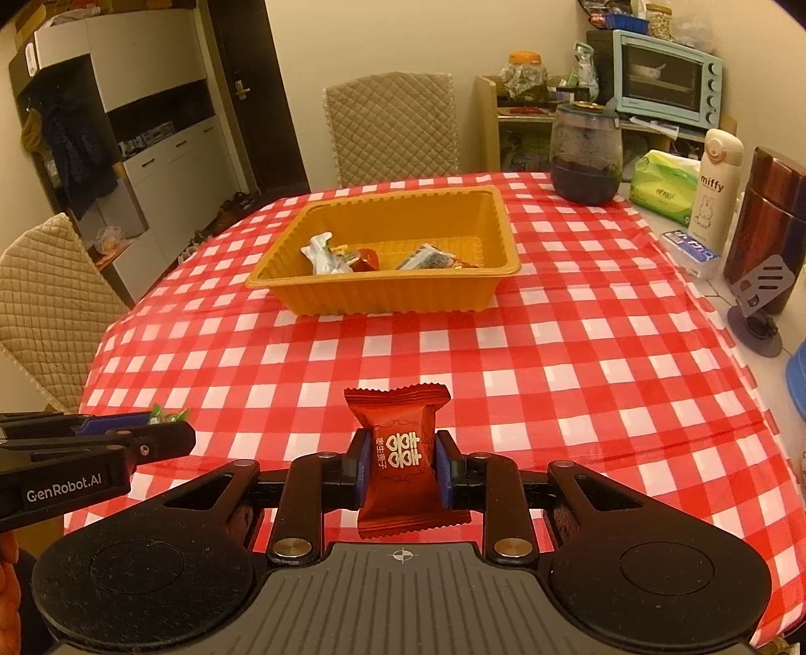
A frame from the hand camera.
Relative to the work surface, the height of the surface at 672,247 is 2 cm.
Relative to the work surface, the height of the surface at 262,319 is 0 cm.
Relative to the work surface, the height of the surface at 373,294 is 3 cm.
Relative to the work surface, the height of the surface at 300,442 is 0 cm.
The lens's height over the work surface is 25 cm.
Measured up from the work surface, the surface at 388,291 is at 4 cm.
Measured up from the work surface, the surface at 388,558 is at 19 cm.
